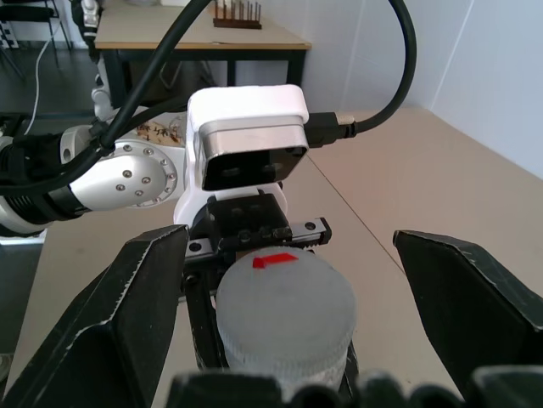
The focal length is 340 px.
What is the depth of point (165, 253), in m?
0.082
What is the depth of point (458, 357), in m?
0.074
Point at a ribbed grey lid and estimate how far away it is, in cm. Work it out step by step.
Location: (284, 310)
Opposite edges: (216, 296), (353, 333)
Apparent size = sqrt((353 - 216)**2 + (333 - 296)**2) = 142 px
Real size ~ 4.5 cm
Distance = focal length * real size / apparent size = 340 * 4.5 / 142 = 10.8 cm
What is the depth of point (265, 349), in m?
0.097
